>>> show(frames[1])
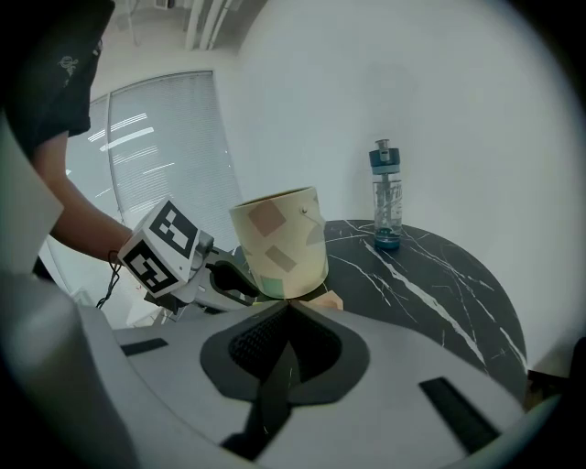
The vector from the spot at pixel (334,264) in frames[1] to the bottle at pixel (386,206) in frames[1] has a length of 0.18 m.
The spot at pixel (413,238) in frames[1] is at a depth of 0.32 m.
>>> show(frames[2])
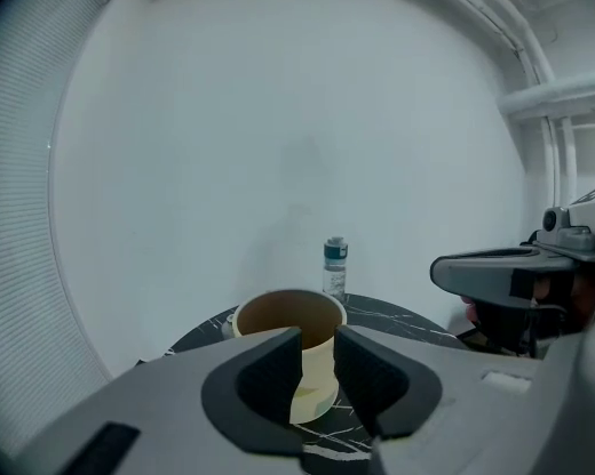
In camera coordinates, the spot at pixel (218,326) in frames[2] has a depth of 0.48 m.
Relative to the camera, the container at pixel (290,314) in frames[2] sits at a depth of 0.35 m.
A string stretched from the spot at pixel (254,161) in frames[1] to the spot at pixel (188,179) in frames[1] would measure 0.65 m.
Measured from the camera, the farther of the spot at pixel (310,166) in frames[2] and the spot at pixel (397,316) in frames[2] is the spot at pixel (310,166) in frames[2].
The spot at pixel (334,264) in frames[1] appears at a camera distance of 0.32 m.
